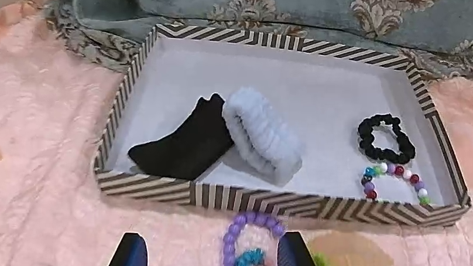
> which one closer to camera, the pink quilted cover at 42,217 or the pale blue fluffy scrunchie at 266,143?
The pink quilted cover.
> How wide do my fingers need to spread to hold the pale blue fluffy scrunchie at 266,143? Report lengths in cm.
About 4.7 cm.
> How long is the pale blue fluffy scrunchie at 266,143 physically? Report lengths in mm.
About 88 mm.
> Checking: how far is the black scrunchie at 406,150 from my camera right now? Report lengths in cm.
About 33.3 cm.
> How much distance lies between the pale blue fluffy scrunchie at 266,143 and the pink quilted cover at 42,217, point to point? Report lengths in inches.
About 7.6 in.
